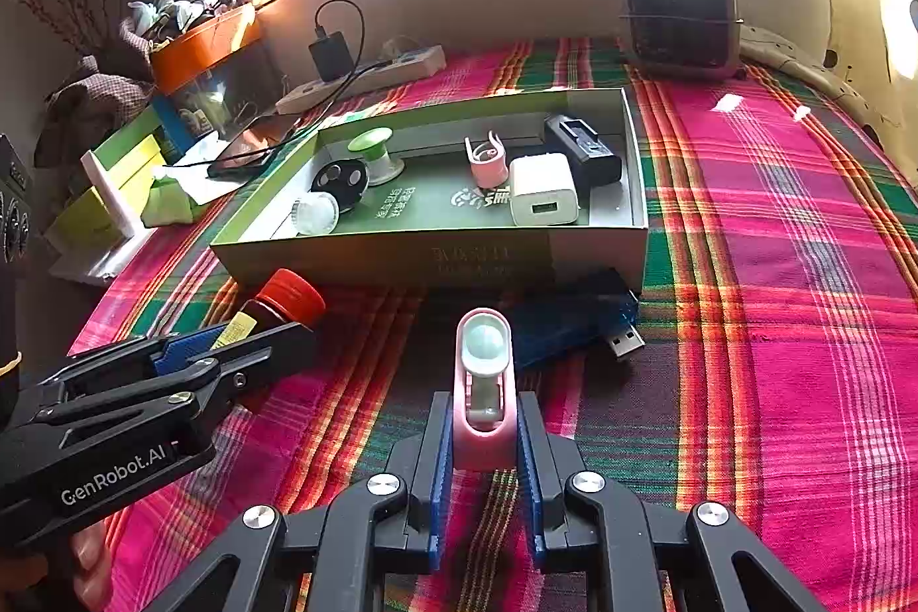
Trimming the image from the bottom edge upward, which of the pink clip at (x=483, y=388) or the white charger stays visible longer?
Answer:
the white charger
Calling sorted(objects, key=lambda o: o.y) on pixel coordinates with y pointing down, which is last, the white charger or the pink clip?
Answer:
the pink clip
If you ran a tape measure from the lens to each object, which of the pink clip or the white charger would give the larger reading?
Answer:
the white charger
